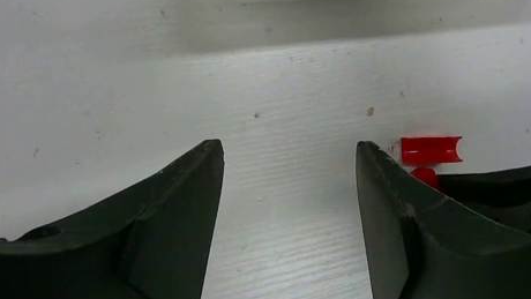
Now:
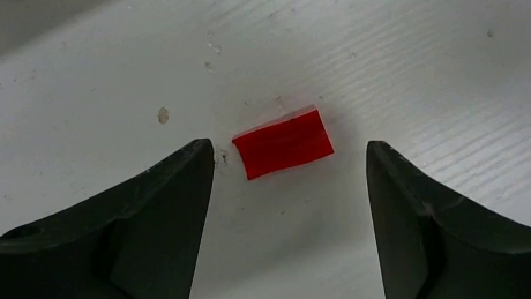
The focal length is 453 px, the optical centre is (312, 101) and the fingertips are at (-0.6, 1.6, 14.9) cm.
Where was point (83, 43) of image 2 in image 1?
[344, 55]
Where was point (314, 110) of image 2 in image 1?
[459, 136]
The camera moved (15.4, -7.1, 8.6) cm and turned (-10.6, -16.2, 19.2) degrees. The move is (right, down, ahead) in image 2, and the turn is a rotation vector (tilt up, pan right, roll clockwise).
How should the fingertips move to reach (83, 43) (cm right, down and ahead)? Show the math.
Same point in image 1: (344, 55)
Lens distortion: small
Corrected for the turn = (344, 55) rotated by (10.6, 16.2, -19.2) degrees = (447, -68)
Parallax in x = 447 − 83 = 364 px
Pixels from centre = 447 − 312 = 135 px
Depth = (focal length × move right − pixels from centre × move ahead) ÷ parallax = (453 × 15.4 − 135 × 8.6) ÷ 364 = (6976.2 − 1161) ÷ 364 = 5815.2 ÷ 364 = 16.0 cm
Right of the camera = (x − centre x) × depth ÷ focal length = (83 − 312) × 16.0 ÷ 453 = -8.1 cm
Down from the camera = (y − centre y) × depth ÷ focal length = (43 − 101) × 16.0 ÷ 453 = -2.0 cm
Offset = (right, down, depth) − fingertips = (-8.1, -2.0, 16.0) − (-0.6, 1.6, 14.9) = (-7.5, -3.6, 1.1) cm
Between the fingers? no
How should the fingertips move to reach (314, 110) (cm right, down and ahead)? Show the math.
Same point in image 1: (459, 136)
Lens distortion: small
Corrected for the turn = (459, 136) rotated by (10.6, 16.2, -19.2) degrees = (610, -31)
Parallax in x = 610 − 314 = 296 px
Pixels from centre = 610 − 312 = 298 px
Depth = (focal length × move right − pixels from centre × move ahead) ÷ parallax = (453 × 15.4 − 298 × 8.6) ÷ 296 = (6976.2 − 2562.8) ÷ 296 = 4413.4 ÷ 296 = 14.9 cm
Right of the camera = (x − centre x) × depth ÷ focal length = (314 − 312) × 14.9 ÷ 453 = 0.1 cm
Down from the camera = (y − centre y) × depth ÷ focal length = (110 − 101) × 14.9 ÷ 453 = 0.3 cm
Offset = (right, down, depth) − fingertips = (0.1, 0.3, 14.9) − (-0.6, 1.6, 14.9) = (0.7, -1.3, 0.0) cm
Between the fingers? maybe
